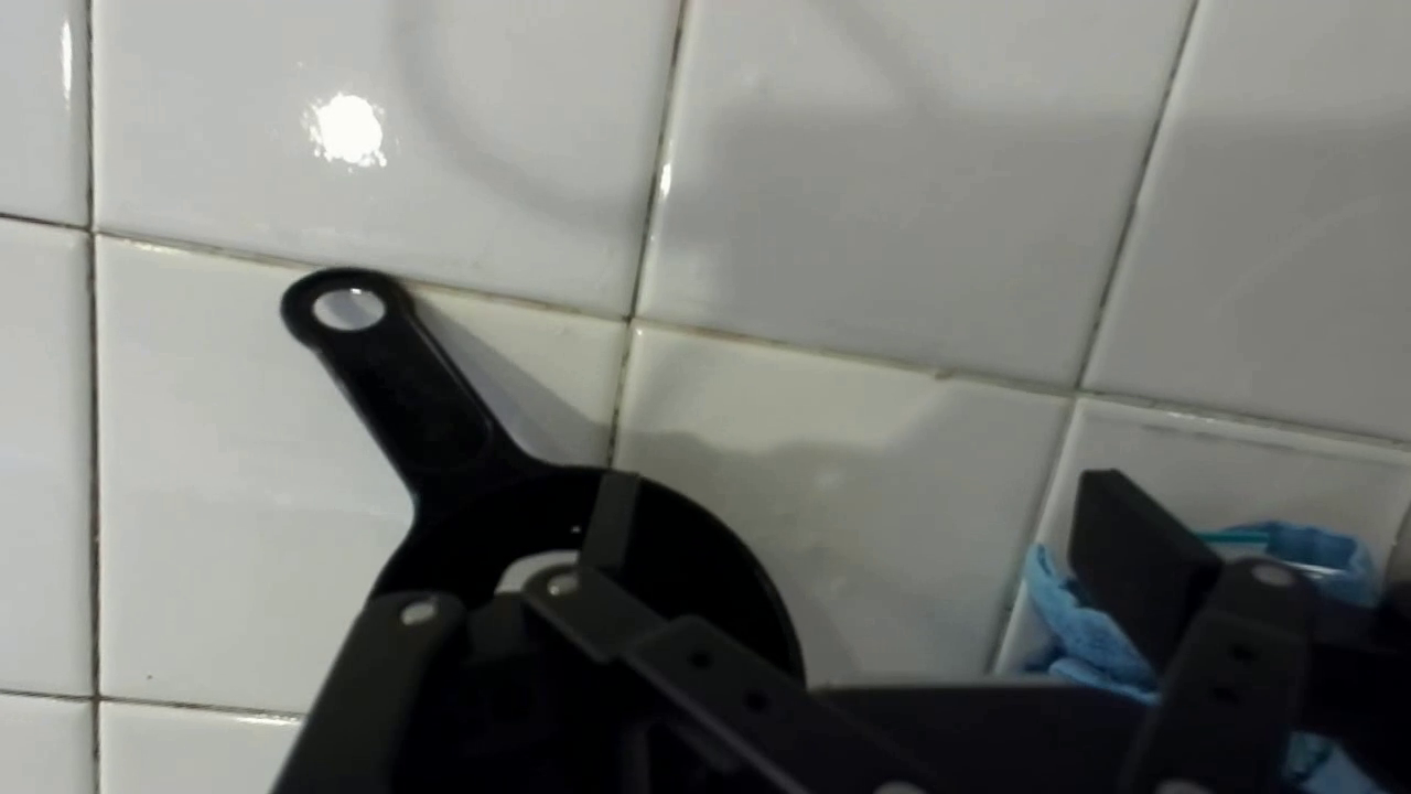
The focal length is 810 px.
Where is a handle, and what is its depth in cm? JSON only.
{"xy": [448, 444], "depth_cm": 16.8}
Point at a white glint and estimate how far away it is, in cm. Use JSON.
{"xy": [345, 119], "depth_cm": 16.4}
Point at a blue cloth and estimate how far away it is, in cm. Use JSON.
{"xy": [1089, 654], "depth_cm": 18.7}
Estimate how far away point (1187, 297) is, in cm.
19.5
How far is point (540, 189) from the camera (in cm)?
17.1
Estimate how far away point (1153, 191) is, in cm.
18.6
